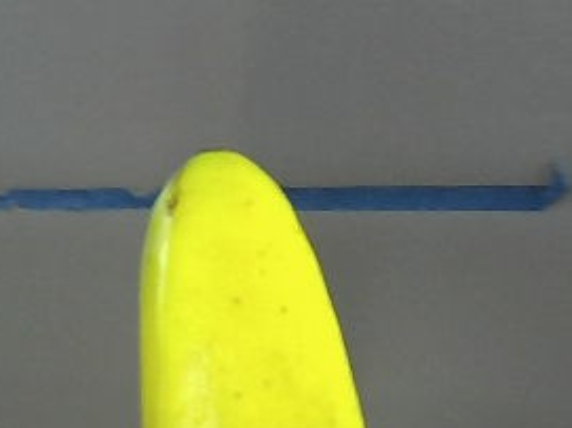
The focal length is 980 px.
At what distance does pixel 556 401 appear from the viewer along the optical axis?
1.221 ft

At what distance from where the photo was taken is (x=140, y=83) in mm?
453

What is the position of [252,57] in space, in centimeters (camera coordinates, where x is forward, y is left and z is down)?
(43.9, 1.5, -6.9)

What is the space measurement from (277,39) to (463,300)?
141 mm

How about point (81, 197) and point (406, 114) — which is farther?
point (81, 197)

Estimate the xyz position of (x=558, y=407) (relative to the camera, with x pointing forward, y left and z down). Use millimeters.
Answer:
(371, -101, 73)

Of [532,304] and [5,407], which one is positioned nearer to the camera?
[532,304]

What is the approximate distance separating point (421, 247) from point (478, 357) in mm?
49

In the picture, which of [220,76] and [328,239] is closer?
[328,239]

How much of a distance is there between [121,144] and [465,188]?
0.515 feet

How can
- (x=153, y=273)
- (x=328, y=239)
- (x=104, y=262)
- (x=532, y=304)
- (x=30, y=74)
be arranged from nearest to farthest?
(x=153, y=273)
(x=532, y=304)
(x=328, y=239)
(x=104, y=262)
(x=30, y=74)

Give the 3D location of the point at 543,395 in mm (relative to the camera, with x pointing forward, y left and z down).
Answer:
(374, -96, 69)

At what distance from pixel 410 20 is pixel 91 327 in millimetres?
192

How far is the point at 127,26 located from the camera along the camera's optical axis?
46.2cm

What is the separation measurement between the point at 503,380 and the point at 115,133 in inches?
8.06

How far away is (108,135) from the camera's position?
17.82 inches

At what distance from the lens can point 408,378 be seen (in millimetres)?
390

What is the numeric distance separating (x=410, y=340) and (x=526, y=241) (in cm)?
5.8

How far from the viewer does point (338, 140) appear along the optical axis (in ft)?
1.374

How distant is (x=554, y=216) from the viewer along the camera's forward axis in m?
0.387

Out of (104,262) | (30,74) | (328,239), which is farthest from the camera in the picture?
(30,74)

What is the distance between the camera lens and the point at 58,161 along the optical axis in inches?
18.05

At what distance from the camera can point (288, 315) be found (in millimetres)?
161
